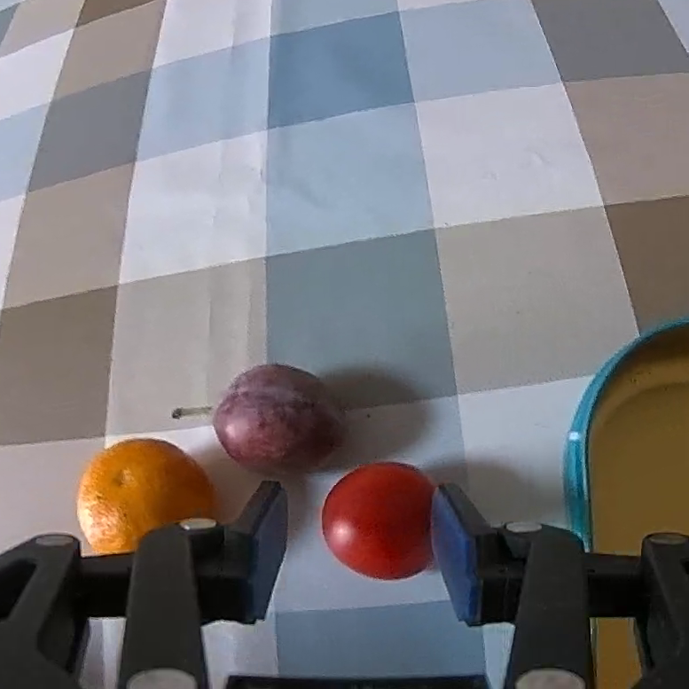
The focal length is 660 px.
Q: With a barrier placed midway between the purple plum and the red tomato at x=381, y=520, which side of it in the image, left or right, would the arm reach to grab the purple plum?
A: left
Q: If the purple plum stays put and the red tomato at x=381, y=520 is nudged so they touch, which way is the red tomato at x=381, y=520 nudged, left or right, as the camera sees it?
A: left
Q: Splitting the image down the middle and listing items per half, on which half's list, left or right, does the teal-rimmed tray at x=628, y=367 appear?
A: right
